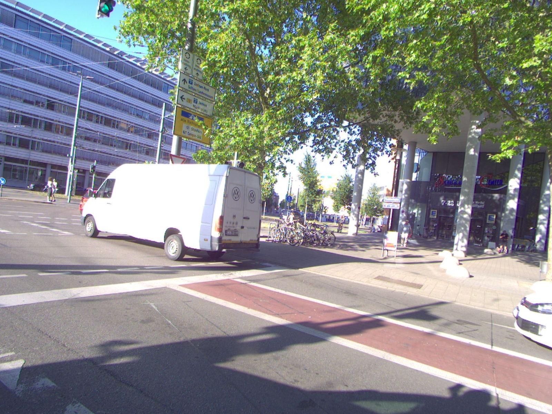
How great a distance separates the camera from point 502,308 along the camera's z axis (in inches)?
309

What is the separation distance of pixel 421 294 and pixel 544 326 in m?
3.46

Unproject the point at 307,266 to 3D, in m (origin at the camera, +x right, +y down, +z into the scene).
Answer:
(0.99, 1.82, 10.75)

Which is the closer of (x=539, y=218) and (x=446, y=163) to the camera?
(x=539, y=218)

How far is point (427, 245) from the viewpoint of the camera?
28.1 metres

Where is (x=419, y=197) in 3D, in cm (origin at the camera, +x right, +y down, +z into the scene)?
(1638, -102, 3875)

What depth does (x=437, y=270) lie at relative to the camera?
13763 millimetres

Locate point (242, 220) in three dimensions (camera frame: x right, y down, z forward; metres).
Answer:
(-0.87, 0.35, 8.90)

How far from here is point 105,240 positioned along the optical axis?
11173mm

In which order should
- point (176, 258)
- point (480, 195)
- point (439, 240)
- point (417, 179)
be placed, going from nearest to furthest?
point (176, 258) < point (480, 195) < point (439, 240) < point (417, 179)

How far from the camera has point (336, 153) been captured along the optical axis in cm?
1781

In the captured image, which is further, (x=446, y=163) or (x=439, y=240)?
(x=446, y=163)

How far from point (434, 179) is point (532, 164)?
350 inches

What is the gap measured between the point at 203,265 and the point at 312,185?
29169mm

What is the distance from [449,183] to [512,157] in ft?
85.2

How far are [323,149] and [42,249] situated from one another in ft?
55.2

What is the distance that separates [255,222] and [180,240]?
2.07 m

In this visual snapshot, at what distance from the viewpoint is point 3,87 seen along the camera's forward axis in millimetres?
49528

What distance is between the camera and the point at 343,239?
2491 centimetres

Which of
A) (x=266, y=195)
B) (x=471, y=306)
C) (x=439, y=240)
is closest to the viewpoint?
(x=471, y=306)

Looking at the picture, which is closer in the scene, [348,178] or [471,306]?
[471,306]

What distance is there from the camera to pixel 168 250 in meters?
10.9

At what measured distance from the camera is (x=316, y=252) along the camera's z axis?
565 inches
